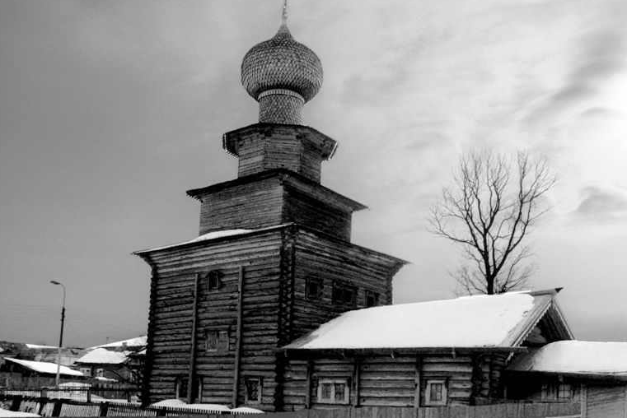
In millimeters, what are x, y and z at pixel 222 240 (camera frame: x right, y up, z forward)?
(-3960, -1368, 30388)

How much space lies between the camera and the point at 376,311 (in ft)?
93.3

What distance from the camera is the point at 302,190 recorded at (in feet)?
105

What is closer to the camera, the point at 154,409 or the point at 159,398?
the point at 154,409

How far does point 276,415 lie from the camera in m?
11.8

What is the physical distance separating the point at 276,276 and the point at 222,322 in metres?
3.43

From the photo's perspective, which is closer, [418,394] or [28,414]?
[418,394]

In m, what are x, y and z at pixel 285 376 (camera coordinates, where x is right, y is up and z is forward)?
(-1.07, -6.40, 26.86)

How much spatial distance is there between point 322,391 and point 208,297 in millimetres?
7440

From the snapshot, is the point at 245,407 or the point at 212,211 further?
the point at 212,211

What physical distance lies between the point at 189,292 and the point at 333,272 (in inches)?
257

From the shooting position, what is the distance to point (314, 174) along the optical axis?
33762 millimetres

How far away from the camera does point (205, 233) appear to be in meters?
33.6

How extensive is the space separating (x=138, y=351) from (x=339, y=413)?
159 ft

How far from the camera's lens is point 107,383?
6071cm

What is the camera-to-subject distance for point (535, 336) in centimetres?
2506

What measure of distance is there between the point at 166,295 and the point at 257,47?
1320 cm

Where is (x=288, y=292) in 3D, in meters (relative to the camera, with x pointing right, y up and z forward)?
(-0.98, -3.33, 27.96)

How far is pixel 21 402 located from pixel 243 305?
9.98 meters

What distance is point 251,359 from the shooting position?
1109 inches

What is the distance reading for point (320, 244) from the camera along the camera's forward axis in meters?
29.6

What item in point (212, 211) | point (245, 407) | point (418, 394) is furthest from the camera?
point (212, 211)

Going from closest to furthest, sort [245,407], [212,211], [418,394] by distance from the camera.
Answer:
[418,394] → [245,407] → [212,211]
